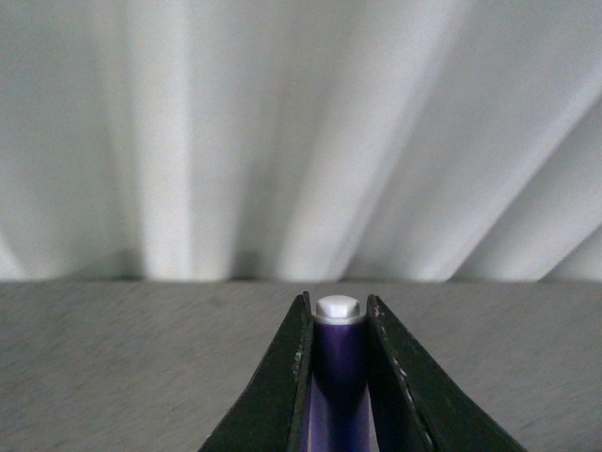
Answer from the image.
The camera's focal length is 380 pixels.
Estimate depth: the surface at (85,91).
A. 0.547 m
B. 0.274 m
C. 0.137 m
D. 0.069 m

B.

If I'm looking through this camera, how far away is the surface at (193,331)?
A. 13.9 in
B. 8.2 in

A.

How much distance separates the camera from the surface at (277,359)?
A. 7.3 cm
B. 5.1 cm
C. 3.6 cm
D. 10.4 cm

A.

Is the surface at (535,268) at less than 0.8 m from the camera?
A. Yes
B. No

A.

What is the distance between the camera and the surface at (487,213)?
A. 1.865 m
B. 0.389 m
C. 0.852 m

B.

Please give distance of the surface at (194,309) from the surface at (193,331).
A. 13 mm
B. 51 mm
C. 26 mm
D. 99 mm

C.

